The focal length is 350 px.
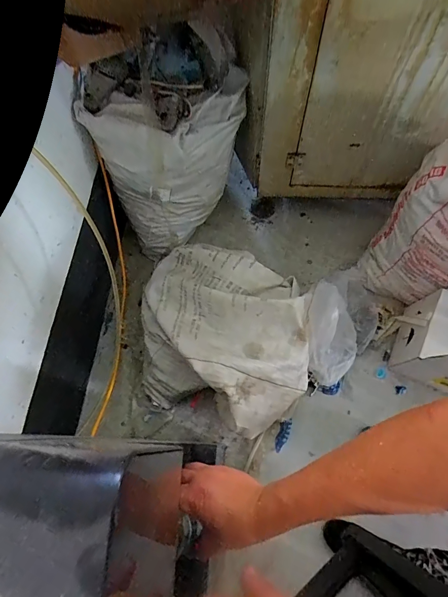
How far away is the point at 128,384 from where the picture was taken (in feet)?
3.664

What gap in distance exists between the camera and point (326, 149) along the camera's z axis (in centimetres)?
101.0

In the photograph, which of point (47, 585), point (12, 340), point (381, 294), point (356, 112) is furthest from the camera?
point (381, 294)

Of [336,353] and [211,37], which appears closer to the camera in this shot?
[211,37]

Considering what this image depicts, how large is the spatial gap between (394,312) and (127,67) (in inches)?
41.56

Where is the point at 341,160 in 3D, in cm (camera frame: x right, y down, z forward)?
(35.8, -42.1, 106.8)

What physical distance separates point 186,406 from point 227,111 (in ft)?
2.743

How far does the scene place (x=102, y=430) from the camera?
1.017 meters

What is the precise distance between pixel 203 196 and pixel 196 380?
0.550m

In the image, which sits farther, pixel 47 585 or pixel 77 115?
pixel 77 115

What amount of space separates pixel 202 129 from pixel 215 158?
4.31 inches

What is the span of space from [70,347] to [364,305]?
0.935 m

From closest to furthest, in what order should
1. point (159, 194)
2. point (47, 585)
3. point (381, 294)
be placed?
point (47, 585), point (159, 194), point (381, 294)

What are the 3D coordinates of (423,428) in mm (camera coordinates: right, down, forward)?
(153, 100, 267)

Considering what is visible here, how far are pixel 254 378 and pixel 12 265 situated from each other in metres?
0.592

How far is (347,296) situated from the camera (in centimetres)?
111.6

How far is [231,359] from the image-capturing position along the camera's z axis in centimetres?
87.5

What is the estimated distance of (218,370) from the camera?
0.844 m

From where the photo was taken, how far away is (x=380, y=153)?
1.025m

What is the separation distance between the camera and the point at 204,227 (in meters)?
1.350

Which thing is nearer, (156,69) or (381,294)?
(156,69)

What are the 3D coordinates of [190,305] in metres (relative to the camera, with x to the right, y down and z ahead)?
(-0.095, 0.020, 1.005)

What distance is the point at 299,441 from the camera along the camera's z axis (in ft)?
3.426
